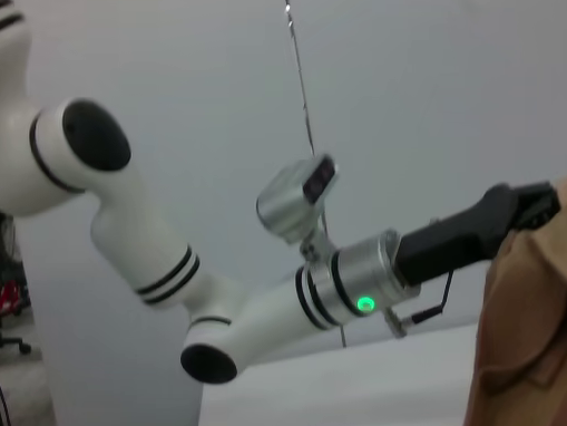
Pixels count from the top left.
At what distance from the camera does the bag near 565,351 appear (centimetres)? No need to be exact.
About 36 cm from the camera.
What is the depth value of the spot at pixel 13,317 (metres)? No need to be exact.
About 4.46 m from the camera.
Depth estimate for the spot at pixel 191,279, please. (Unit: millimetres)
Around 596 mm.
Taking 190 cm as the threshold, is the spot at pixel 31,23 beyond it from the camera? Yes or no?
No.
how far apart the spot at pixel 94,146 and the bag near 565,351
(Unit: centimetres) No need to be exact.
I get 36 cm.
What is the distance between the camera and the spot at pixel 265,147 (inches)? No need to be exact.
The depth is 35 in.
